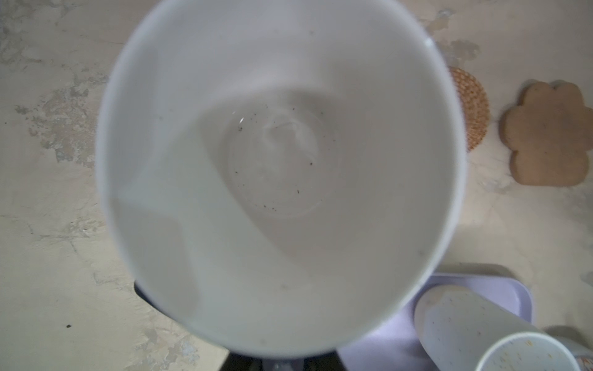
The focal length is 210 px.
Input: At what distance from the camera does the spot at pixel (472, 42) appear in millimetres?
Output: 265 mm.
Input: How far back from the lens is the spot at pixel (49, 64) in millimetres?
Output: 275 mm.
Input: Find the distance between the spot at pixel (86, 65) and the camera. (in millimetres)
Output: 274 mm.
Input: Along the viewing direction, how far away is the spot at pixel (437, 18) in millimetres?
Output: 266 mm.
